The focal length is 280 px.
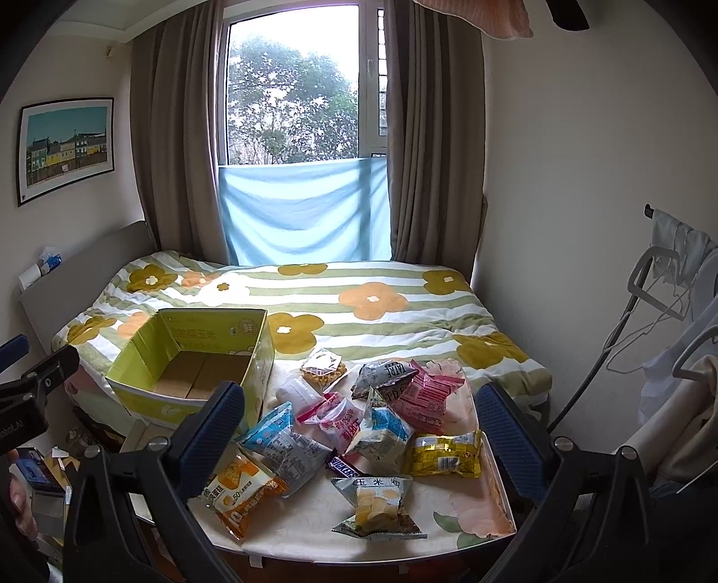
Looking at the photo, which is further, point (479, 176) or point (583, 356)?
point (479, 176)

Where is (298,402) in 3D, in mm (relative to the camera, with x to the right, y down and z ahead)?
(-109, 170, 454)

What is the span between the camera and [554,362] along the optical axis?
77.5cm

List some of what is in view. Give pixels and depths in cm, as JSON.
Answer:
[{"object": "pink packet", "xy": [426, 395], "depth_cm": 43.9}, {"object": "small cloth-covered table", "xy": [310, 515], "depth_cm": 30.2}, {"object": "blue-and-grey bag", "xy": [282, 443], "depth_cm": 34.6}, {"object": "empty green cardboard box", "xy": [148, 398], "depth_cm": 32.8}, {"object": "yellow packet", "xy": [442, 453], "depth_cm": 36.0}, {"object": "striped flower quilt", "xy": [350, 295], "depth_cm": 119.4}]

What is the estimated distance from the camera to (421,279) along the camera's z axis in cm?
133.1

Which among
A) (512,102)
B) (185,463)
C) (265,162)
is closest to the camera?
(185,463)

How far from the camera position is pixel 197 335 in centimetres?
56.7

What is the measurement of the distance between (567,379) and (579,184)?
0.630m

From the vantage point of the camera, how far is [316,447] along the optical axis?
37.4 centimetres

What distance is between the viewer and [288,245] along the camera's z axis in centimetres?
168.7

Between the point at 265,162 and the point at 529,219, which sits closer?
the point at 529,219

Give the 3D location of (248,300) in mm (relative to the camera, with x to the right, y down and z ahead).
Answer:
(-501, -26, 1168)

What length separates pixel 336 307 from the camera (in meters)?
1.124

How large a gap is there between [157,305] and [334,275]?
0.890m

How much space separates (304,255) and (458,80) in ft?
4.680

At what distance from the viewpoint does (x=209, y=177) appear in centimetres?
129.9

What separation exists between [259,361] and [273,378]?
108 millimetres

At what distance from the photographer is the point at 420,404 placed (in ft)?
1.440
